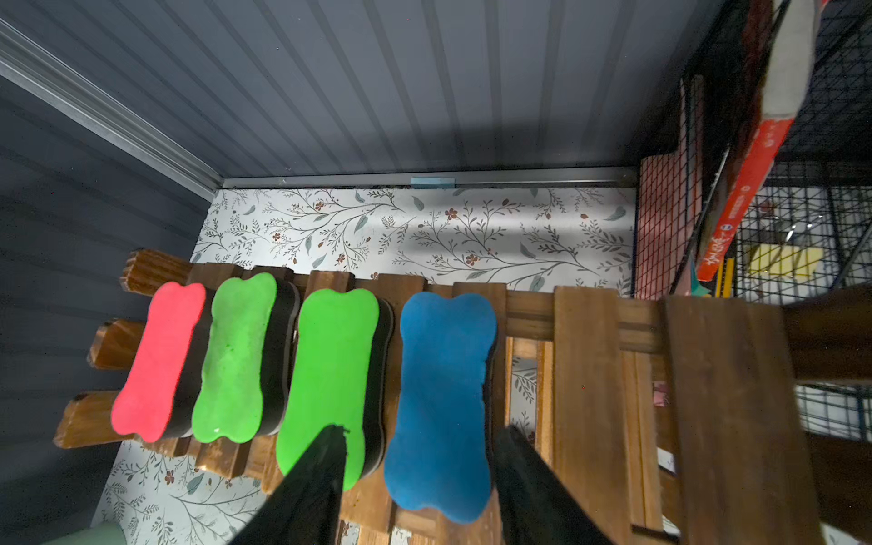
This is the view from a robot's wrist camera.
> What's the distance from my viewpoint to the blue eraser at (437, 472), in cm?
About 10.3 cm
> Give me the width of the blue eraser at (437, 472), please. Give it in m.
About 0.031 m
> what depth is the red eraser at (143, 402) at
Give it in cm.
About 14.6 cm
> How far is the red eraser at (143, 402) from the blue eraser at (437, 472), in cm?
About 14.5 cm
